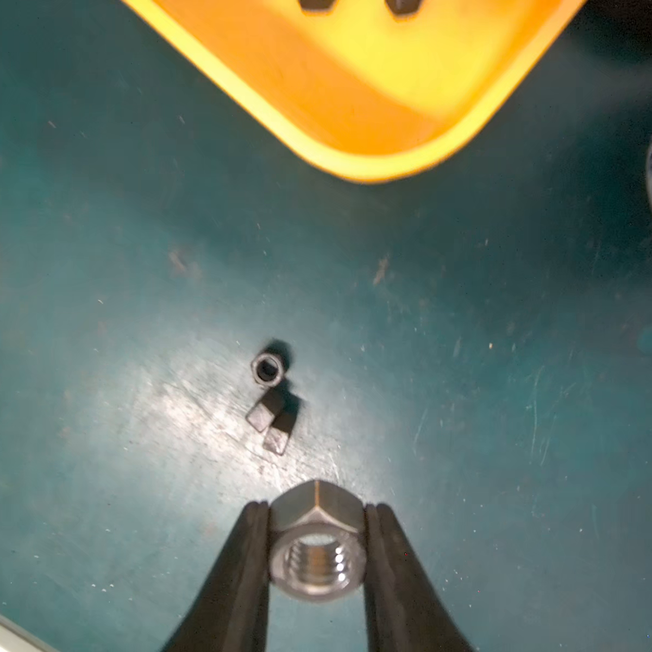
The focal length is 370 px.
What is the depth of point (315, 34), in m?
0.189
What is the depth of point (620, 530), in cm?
19.5
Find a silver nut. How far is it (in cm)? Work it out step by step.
Position in the image: (317, 555)
Opposite edges: (271, 540), (364, 540)
Apparent size = 364 - 271 = 93 px
True size ≈ 2.1 cm
Distance from the camera = focal length × true size / apparent size = 370 × 2.1 / 93 = 8.4 cm
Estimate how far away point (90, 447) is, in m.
0.225
